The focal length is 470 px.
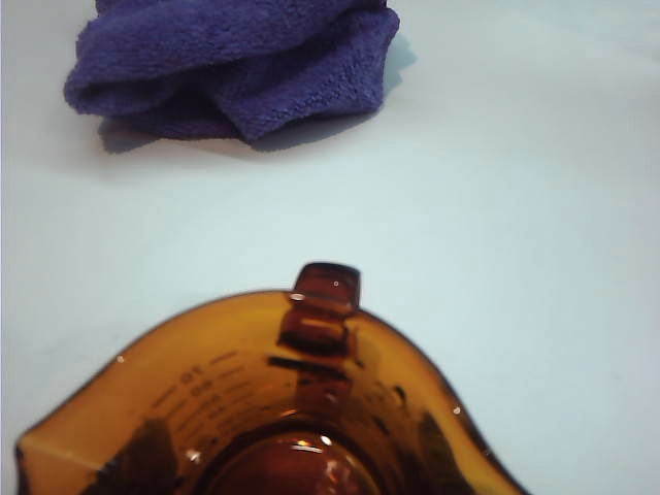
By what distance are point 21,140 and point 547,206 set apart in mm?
210

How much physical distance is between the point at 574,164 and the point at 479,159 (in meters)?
0.040

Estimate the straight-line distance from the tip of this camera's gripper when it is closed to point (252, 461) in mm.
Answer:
25

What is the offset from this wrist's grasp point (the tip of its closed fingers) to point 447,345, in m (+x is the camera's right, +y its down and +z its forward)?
(0.043, -0.007, 0.046)

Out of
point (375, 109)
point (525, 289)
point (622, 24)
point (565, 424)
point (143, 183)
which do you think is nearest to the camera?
point (565, 424)

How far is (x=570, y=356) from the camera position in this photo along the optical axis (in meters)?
0.142

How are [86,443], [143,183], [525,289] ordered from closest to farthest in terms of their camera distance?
[86,443] → [525,289] → [143,183]

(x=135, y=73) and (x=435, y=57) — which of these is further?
(x=435, y=57)

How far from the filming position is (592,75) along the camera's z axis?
0.239 m

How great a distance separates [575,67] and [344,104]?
0.135 metres

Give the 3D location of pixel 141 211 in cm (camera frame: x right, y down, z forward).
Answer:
(-7.0, -1.2, 17.0)

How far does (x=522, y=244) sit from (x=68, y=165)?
0.569ft

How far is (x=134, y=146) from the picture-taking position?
19.1 centimetres

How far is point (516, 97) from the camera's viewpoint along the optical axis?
0.736 feet

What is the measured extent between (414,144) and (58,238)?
0.140 metres

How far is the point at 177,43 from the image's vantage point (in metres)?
0.166

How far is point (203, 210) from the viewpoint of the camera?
0.171 meters

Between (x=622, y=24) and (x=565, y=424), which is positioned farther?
(x=622, y=24)

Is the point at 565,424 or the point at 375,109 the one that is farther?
the point at 375,109

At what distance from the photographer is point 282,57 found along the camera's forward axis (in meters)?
0.180

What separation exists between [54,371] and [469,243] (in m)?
0.136

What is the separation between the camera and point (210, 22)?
167 mm

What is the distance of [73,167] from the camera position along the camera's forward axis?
0.182m

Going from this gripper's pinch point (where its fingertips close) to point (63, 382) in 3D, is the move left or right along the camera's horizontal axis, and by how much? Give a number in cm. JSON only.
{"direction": "left", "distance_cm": 6.6}

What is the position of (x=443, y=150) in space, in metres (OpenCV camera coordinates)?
(0.046, -0.041, 0.199)

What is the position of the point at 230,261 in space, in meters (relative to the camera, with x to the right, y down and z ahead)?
(-0.035, 0.005, 0.158)

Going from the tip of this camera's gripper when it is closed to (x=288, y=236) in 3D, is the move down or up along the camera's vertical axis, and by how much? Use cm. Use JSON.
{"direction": "up", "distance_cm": 4.0}
